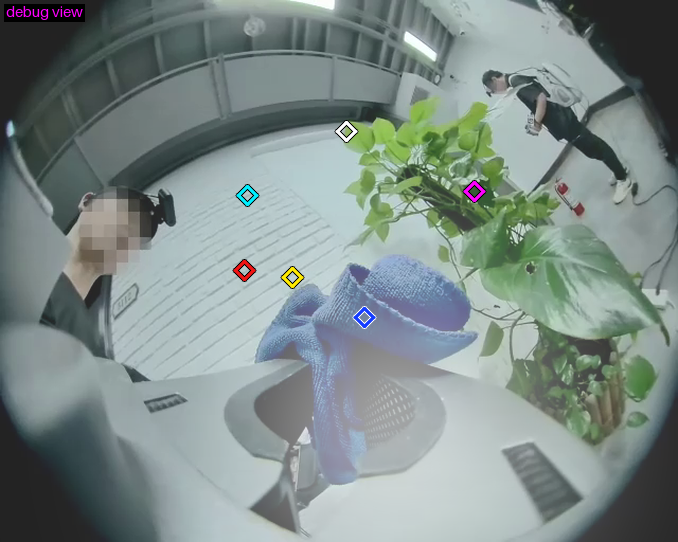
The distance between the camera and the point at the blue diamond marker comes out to 7.7 cm.
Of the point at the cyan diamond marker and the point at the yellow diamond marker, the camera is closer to the point at the yellow diamond marker.
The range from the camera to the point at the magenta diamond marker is 33.3 cm.
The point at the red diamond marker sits 66.7 cm from the camera.
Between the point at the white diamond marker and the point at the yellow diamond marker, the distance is 60.7 cm.
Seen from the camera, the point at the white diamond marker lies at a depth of 46.0 cm.
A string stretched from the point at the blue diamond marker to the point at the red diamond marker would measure 74.0 cm.
